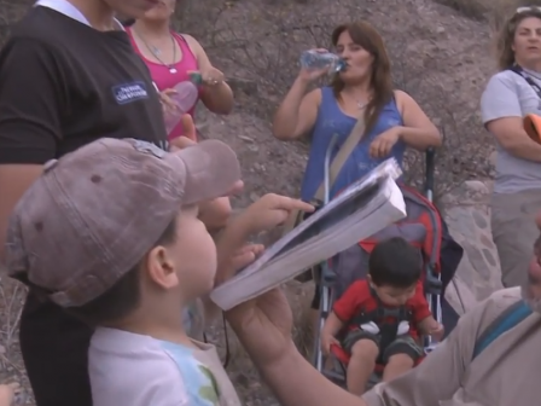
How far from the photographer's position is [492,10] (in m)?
10.7

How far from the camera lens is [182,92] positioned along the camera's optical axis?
3383 millimetres

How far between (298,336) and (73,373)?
9.25 ft

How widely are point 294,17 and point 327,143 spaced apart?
13.2 feet

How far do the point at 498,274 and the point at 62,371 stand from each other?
4.64 m

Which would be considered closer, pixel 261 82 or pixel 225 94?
pixel 225 94

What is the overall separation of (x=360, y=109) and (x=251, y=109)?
105 inches

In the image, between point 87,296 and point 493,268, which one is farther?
point 493,268

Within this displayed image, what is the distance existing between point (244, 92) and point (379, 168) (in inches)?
220

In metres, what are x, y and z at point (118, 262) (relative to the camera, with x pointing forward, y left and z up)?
(1.48, 0.27, -0.11)

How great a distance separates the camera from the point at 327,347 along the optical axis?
374 cm

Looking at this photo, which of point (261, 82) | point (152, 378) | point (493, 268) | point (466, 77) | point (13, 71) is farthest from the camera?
point (466, 77)

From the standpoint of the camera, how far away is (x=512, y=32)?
4672 millimetres

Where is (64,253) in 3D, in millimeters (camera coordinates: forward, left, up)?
(1457, 361, -88)

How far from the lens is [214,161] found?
1610 millimetres

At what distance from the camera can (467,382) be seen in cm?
185

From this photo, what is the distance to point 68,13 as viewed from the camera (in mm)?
1873

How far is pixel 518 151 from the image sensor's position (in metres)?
4.11

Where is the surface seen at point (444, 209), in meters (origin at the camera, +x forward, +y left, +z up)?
(6.55, -1.39, -0.05)

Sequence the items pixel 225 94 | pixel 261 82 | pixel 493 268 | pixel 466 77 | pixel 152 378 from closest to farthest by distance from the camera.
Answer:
pixel 152 378 < pixel 225 94 < pixel 493 268 < pixel 261 82 < pixel 466 77

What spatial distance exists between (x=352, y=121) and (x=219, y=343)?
1.42 meters

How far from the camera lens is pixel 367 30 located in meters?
4.65

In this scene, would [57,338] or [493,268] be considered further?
[493,268]
